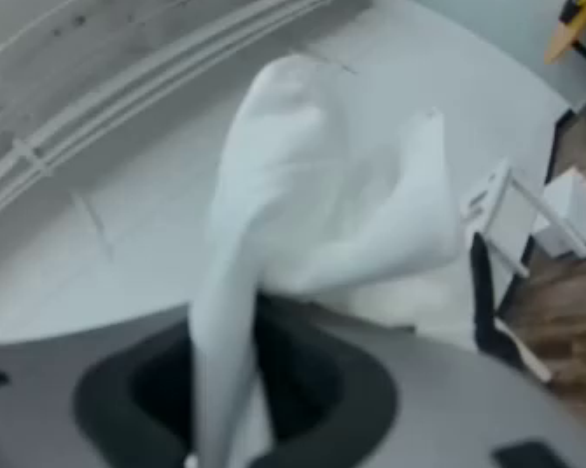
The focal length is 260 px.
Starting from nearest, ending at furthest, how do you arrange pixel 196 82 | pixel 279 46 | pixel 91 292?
pixel 91 292
pixel 196 82
pixel 279 46

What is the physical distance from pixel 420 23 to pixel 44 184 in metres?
4.316

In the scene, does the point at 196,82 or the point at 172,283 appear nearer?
the point at 172,283

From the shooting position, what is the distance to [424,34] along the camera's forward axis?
2.391m

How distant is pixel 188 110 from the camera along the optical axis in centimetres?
190.8

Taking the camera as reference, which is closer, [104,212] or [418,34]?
[104,212]

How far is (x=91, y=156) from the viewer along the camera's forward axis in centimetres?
173.5

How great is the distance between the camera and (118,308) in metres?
1.442

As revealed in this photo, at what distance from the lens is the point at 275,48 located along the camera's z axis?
2.211 m

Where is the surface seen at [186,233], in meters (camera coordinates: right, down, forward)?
(-0.679, 0.013, 1.613)

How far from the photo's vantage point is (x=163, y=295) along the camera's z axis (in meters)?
1.494

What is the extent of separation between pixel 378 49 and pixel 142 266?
9.527ft

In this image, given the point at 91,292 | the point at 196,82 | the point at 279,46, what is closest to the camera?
the point at 91,292

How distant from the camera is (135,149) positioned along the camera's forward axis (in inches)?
69.86

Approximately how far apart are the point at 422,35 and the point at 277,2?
1.819 m

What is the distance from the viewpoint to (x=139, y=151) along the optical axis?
1.774m

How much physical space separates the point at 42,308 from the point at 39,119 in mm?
1775

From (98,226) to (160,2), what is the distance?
219.0 centimetres

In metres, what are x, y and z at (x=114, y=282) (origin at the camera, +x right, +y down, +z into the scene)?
(-1.119, 0.364, 1.483)

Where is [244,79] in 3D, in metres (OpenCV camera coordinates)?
(-0.409, -1.378, 2.046)

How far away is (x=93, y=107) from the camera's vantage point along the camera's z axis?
4.209ft

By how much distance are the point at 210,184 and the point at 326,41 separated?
199.0 cm

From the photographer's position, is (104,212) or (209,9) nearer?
(104,212)
